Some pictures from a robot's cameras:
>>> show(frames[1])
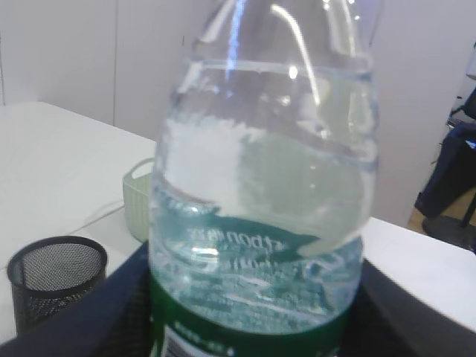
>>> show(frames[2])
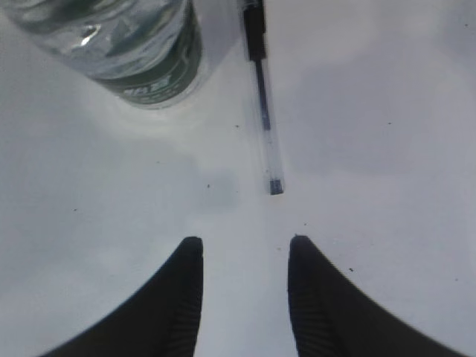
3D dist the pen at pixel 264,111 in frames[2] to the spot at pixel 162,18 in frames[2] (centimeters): 11.0
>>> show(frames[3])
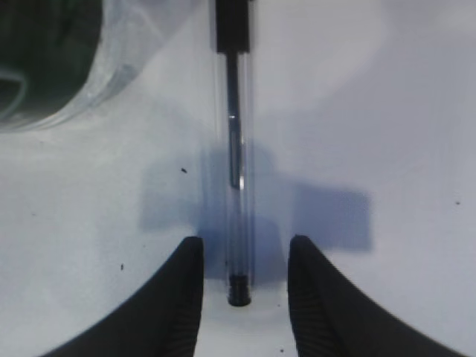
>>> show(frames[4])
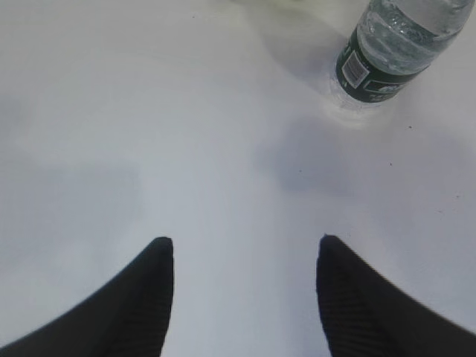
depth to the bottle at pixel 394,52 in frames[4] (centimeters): 24.4
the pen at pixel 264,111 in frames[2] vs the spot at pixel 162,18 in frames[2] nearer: spot at pixel 162,18 in frames[2]
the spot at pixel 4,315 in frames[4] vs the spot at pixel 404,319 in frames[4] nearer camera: spot at pixel 404,319 in frames[4]
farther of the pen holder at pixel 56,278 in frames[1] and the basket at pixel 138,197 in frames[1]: basket
